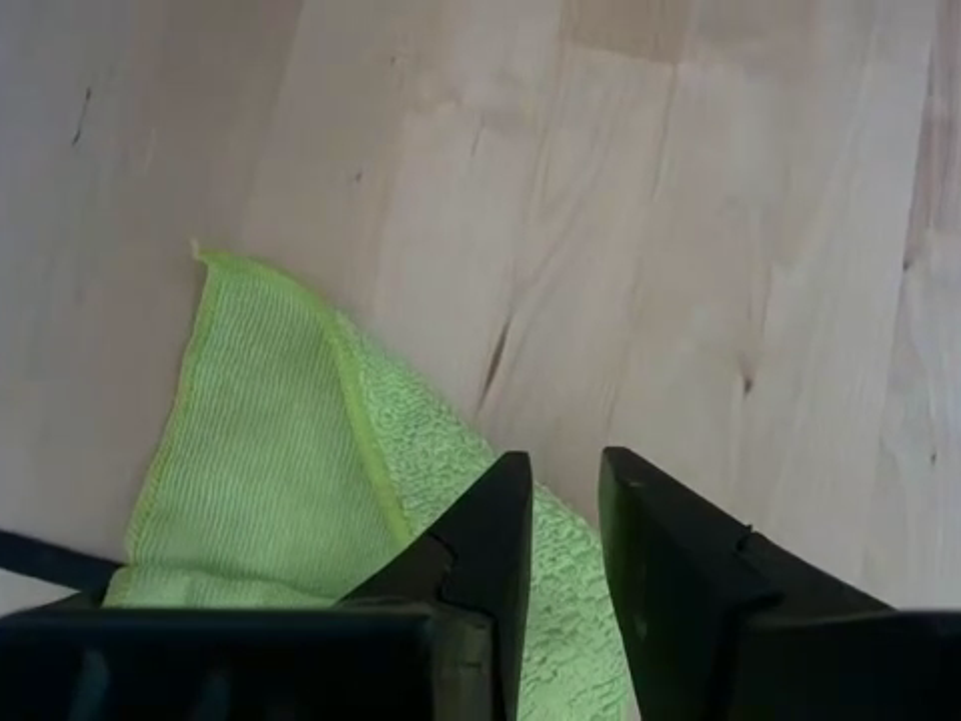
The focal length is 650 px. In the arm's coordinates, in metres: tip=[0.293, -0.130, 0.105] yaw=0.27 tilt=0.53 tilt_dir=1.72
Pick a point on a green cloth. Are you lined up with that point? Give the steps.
Green cloth: pixel (279, 481)
Where the gripper would land: (499, 482)
Offset right in the image ≈ -0.073 m
Offset up in the image ≈ 0.000 m
Image right, in the arm's axes = (cos(yaw), sin(yaw)) = (cos(0.27), sin(0.27)) = (0.964, 0.267)
Image up, in the arm's axes = (-sin(yaw), cos(yaw)) = (-0.267, 0.964)
Move = offset right × image right + offset up × image up = -0.073 × (0.964, 0.267) + 0.000 × (-0.267, 0.964) = (-0.070, -0.019) m
Target = tip + move = (0.293, -0.130) + (-0.070, -0.019) = (0.223, -0.149) m
Distance to move = √((-0.070)² + (-0.019)²) = 0.073 m
Lined up (within 0.02 m)? 0.073 ≥ 0.02, so no
